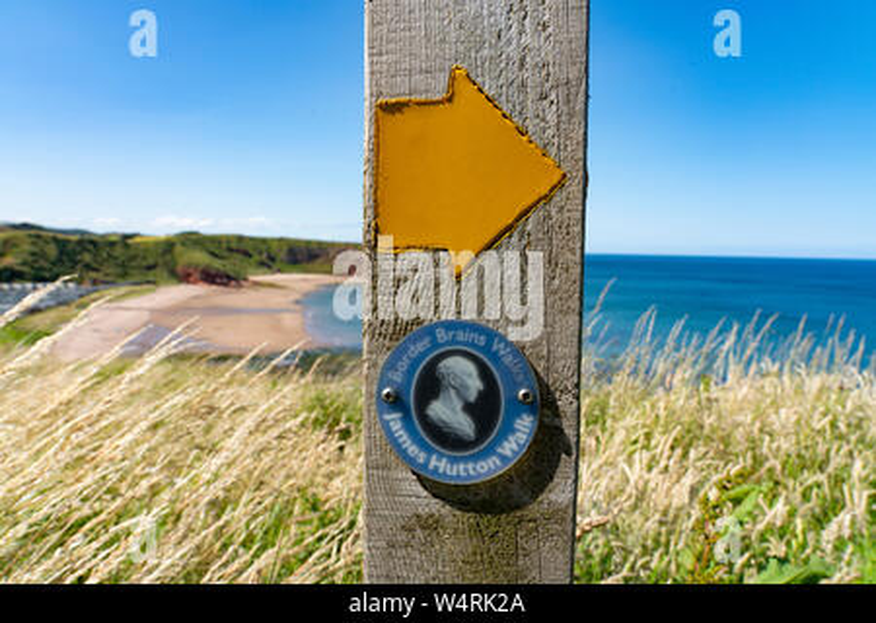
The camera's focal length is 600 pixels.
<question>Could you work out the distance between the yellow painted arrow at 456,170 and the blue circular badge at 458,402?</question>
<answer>10.6 cm</answer>
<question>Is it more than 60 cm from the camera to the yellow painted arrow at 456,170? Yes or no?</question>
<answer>No</answer>
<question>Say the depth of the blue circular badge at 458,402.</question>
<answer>28.0 cm</answer>
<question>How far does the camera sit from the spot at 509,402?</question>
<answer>27.8 cm</answer>
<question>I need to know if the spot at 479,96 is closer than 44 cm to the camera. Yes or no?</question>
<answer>Yes</answer>
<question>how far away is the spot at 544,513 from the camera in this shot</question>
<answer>29.1 cm</answer>
